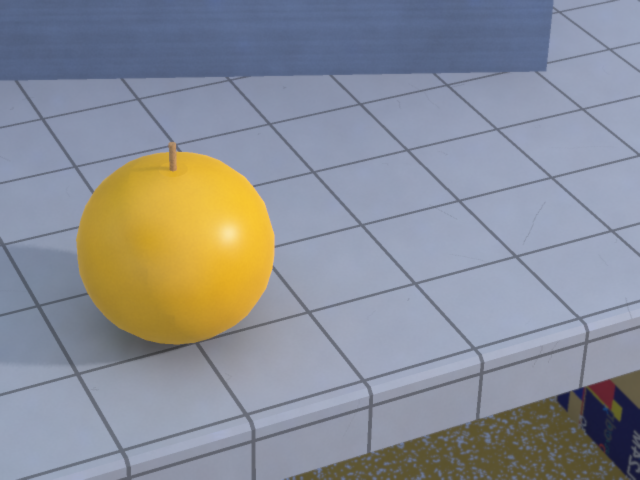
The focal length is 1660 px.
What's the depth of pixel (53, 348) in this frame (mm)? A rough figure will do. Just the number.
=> 589
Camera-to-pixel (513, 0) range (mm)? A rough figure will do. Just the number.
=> 751
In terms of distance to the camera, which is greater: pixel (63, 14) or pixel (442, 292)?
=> pixel (63, 14)
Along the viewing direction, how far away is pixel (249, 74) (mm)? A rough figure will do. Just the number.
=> 762
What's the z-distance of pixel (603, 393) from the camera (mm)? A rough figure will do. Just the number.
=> 1665
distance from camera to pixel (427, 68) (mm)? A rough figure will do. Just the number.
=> 767
